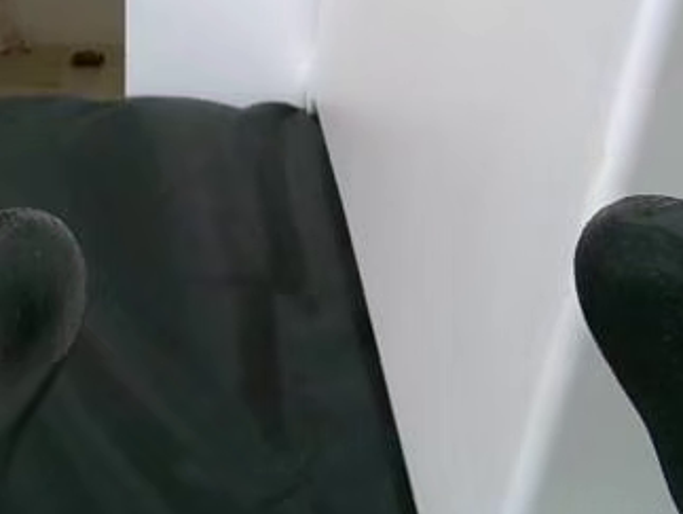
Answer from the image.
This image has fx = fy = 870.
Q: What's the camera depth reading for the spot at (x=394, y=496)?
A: 23.8cm
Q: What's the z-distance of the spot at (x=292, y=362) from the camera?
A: 29.2cm
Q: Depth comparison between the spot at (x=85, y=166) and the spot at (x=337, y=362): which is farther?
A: the spot at (x=85, y=166)
